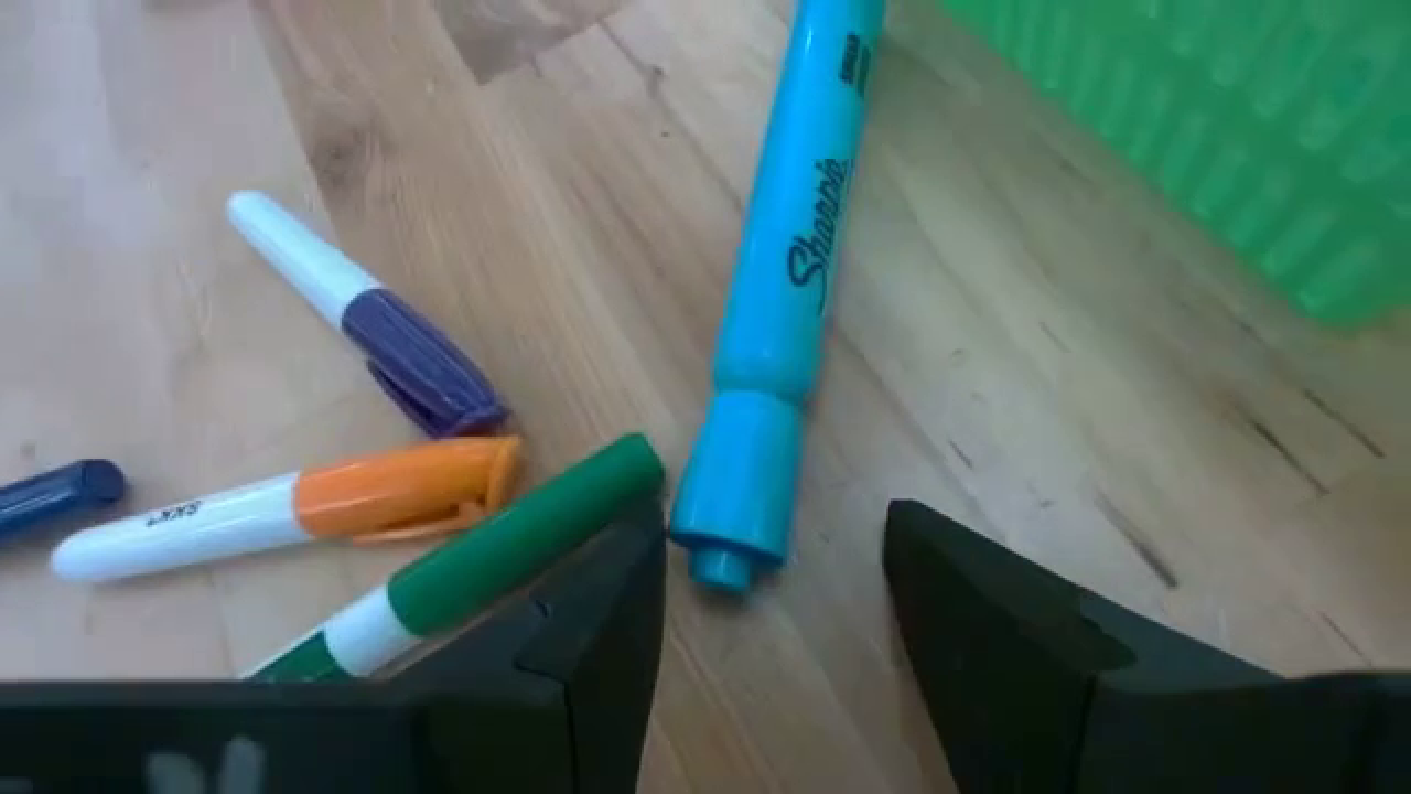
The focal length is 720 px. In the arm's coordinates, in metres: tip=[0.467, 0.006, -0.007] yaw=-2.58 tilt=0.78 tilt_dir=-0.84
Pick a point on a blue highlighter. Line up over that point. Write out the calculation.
Blue highlighter: pixel (783, 265)
Spot straight below the gripper: (775, 521)
Gap right in the picture ~ 0.003 m
Gap up in the picture ~ 0.039 m
Picture right, in the arm's axes = (cos(yaw), sin(yaw)) = (cos(-2.58), sin(-2.58)) = (-0.846, -0.533)
Picture up, in the arm's axes = (-sin(yaw), cos(yaw)) = (0.533, -0.846)
Move = gap right * picture right + gap up * picture up = 0.003 * (-0.846, -0.533) + 0.039 * (0.533, -0.846) = (0.018, -0.035) m
Goal = tip + move = (0.467, 0.006) + (0.018, -0.035) = (0.485, -0.029) m
Length of the move = sqrt(0.018**2 + (-0.035)**2) = 0.039 m
Already lined up (within 0.02 m)? 0.039 >= 0.02, so no
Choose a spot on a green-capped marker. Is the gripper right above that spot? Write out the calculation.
Green-capped marker: pixel (472, 563)
Spot straight below the gripper: (775, 521)
Gap right in the picture ~ -0.047 m
Gap up in the picture ~ -0.006 m
Picture right, in the arm's axes = (cos(yaw), sin(yaw)) = (cos(-2.58), sin(-2.58)) = (-0.846, -0.533)
Picture up, in the arm's axes = (-sin(yaw), cos(yaw)) = (0.533, -0.846)
Move = gap right * picture right + gap up * picture up = -0.047 * (-0.846, -0.533) + (-0.006) * (0.533, -0.846) = (0.037, 0.030) m
Goal = tip + move = (0.467, 0.006) + (0.037, 0.030) = (0.504, 0.036) m
Length of the move = sqrt(0.037**2 + 0.030**2) = 0.048 m
Lined up (within 0.02 m)? 0.048 >= 0.02, so no
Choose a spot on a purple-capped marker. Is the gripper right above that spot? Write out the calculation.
Purple-capped marker: pixel (364, 331)
Spot straight below the gripper: (775, 521)
Gap right in the picture ~ -0.074 m
Gap up in the picture ~ 0.037 m
Picture right, in the arm's axes = (cos(yaw), sin(yaw)) = (cos(-2.58), sin(-2.58)) = (-0.846, -0.533)
Picture up, in the arm's axes = (-sin(yaw), cos(yaw)) = (0.533, -0.846)
Move = gap right * picture right + gap up * picture up = -0.074 * (-0.846, -0.533) + 0.037 * (0.533, -0.846) = (0.082, 0.008) m
Goal = tip + move = (0.467, 0.006) + (0.082, 0.008) = (0.549, 0.014) m
Length of the move = sqrt(0.082**2 + 0.008**2) = 0.082 m
Lined up (within 0.02 m)? 0.082 >= 0.02, so no
